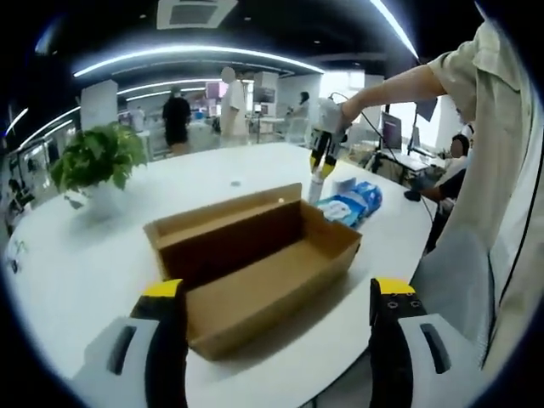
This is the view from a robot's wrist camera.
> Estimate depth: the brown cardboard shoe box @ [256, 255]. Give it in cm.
34.0 cm.
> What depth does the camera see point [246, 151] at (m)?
1.067 m.
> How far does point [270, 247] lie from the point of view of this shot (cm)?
36.0 cm.
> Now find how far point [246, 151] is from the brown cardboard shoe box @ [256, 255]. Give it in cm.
85.2 cm.
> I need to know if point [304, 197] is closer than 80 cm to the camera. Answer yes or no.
Yes.
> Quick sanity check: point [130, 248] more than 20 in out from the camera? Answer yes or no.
No.
